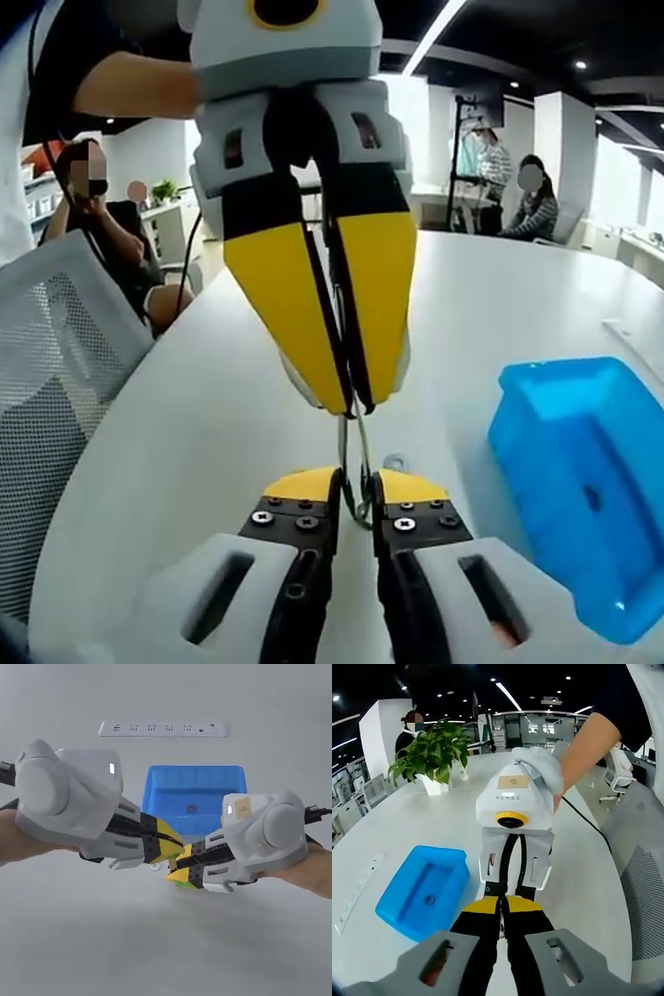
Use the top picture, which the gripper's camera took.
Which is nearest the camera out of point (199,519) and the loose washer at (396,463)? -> point (199,519)
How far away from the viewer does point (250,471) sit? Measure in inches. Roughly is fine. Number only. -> 6
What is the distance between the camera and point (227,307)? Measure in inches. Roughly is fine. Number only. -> 13
